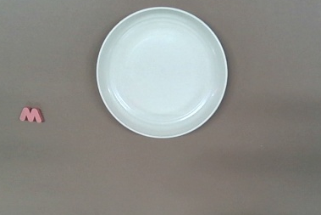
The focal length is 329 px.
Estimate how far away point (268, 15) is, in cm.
48.8
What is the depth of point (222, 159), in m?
0.567
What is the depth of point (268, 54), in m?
0.507
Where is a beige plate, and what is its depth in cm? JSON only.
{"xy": [161, 71], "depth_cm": 51.5}
